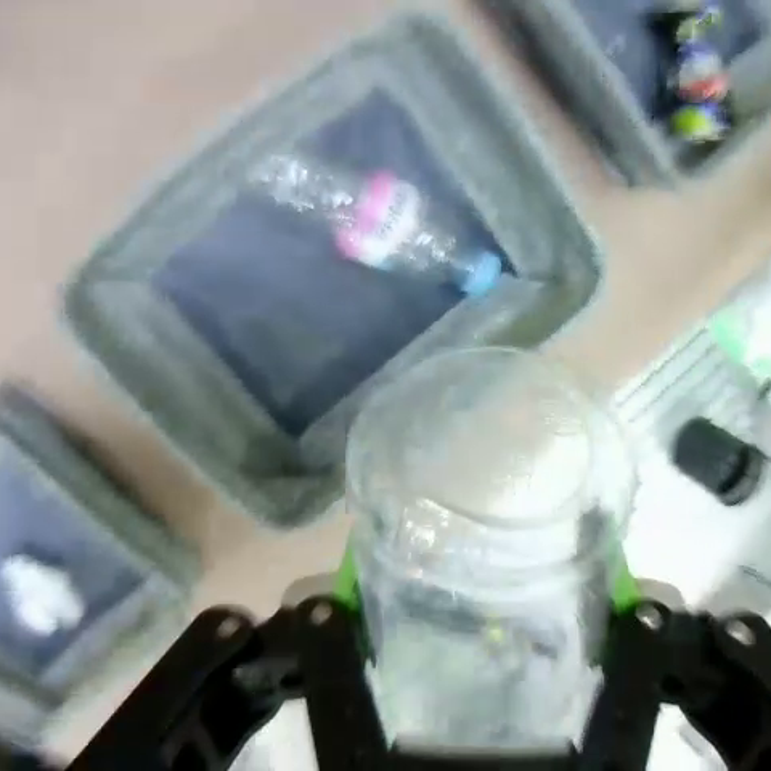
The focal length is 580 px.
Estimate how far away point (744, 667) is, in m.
0.088
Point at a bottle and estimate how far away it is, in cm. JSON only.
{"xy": [386, 225], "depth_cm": 33.4}
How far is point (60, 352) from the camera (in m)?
0.347
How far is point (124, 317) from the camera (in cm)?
34.0
